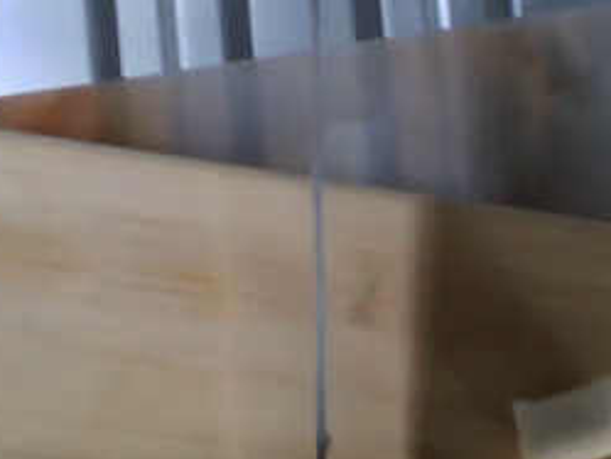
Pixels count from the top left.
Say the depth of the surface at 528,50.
32.6cm
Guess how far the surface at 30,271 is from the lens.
31.0cm
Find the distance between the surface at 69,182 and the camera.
31.1cm
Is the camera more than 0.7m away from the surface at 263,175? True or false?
false
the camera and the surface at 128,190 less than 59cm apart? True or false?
true
